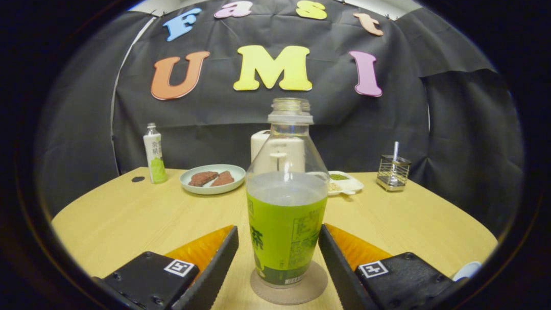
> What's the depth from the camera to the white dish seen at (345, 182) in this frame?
About 42.0 cm.
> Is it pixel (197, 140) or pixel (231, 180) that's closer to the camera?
Pixel (231, 180) is in front.
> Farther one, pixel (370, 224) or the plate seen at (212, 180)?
I think the plate seen at (212, 180).
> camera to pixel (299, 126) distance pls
11.1 cm, roughly.
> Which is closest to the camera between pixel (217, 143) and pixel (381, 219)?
The closer one is pixel (381, 219).
